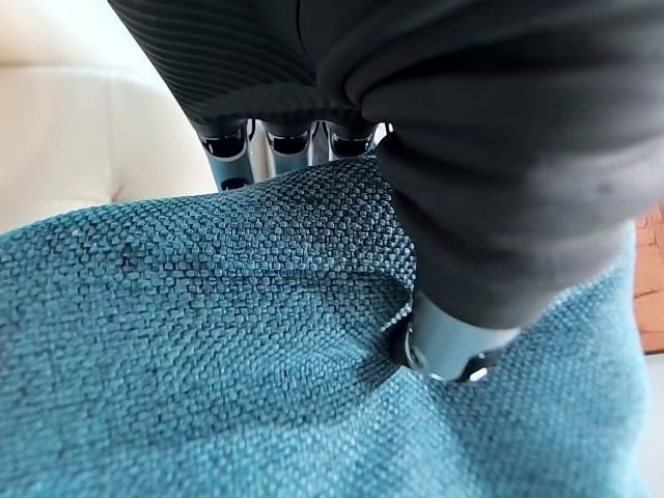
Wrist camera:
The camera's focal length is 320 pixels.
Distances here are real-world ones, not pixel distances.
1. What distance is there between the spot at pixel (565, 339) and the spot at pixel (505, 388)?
I get 0.029 m.
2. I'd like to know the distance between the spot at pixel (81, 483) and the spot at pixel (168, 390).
0.029 m
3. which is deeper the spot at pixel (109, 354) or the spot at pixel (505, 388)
The spot at pixel (505, 388) is more distant.
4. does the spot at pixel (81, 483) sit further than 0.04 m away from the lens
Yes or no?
yes
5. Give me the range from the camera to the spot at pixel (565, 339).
About 0.118 m.
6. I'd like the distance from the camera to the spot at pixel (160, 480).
I'd estimate 0.085 m.
